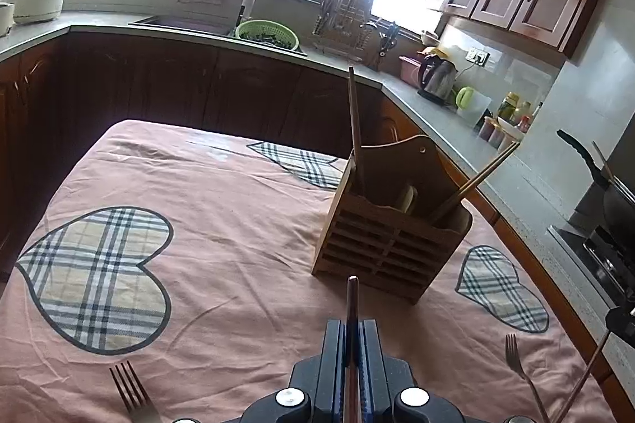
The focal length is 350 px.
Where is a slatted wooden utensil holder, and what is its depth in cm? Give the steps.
Pixel: (397, 251)
Edge pixels: (375, 287), (428, 137)
Apparent size = √((428 − 375)² + (287 − 137)²) = 159 px
Physical size ≈ 20.4 cm
Distance = focal length × physical size ÷ apparent size = 350 × 20.4 ÷ 159 = 44.9 cm
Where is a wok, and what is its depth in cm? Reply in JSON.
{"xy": [630, 221], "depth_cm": 63.7}
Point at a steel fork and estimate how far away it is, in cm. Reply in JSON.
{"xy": [142, 411], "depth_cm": 23.3}
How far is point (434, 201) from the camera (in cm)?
43.6
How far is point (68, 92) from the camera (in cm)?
108.8
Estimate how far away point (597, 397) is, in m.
0.438
